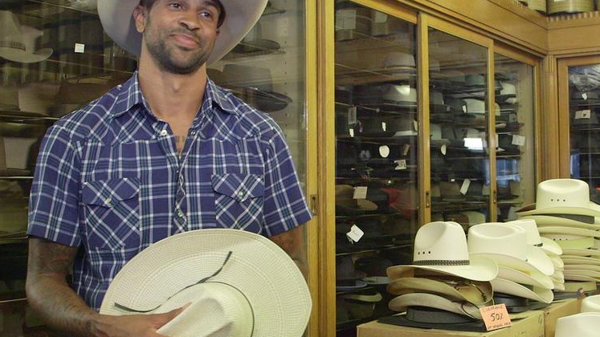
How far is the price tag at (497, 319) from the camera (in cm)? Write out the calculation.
Edge pixels: (482, 320), (509, 313)
Real size ≈ 9.2 cm
Size in the image = √((509 − 482)² + (320 − 313)²) = 28 px
Focal length ≈ 750 px
Distance from the camera = focal length × real size ÷ size in the image = 750 × 9.2 ÷ 28 = 246.4 cm
